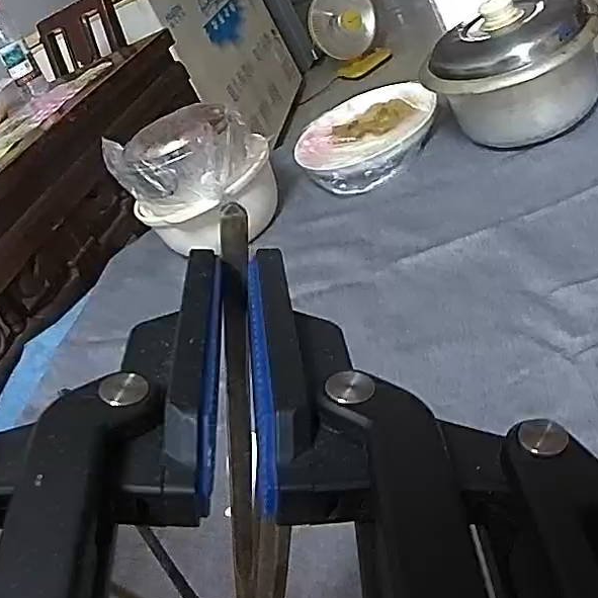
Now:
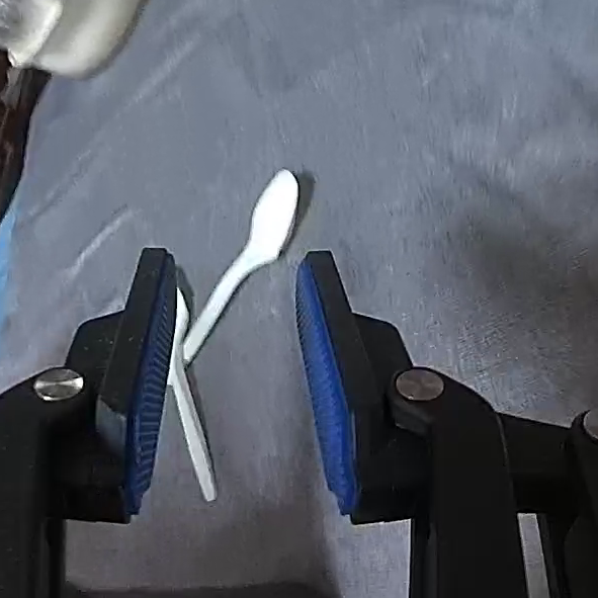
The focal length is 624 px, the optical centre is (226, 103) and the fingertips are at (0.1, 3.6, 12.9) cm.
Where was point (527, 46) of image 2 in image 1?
[581, 382]
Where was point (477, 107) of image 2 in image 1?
[540, 408]
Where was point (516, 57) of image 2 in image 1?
[573, 386]
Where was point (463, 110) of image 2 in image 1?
[531, 407]
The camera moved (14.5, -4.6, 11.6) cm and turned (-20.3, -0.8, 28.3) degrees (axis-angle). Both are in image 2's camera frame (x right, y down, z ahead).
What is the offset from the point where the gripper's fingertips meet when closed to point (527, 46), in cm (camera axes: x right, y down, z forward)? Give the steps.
Match in image 1: (581, 382)
Lens distortion: too large to triangulate
Depth by eye ≈ 23.0 cm
Right of the camera ≈ 12.2 cm
Down from the camera ≈ -2.3 cm
From the fingertips = (right, down, depth) - fingertips = (12.2, -2.3, 23.0) - (0.1, 3.6, 12.9) = (12.1, -5.9, 10.1) cm
Between the fingers? no
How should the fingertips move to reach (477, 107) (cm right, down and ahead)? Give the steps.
Match in image 1: (540, 408)
Lens distortion: too large to triangulate
Depth by eye ≈ 24.0 cm
Right of the camera ≈ 10.2 cm
Down from the camera ≈ 0.2 cm
From the fingertips = (right, down, depth) - fingertips = (10.2, 0.2, 24.0) - (0.1, 3.6, 12.9) = (10.1, -3.4, 11.1) cm
Between the fingers? no
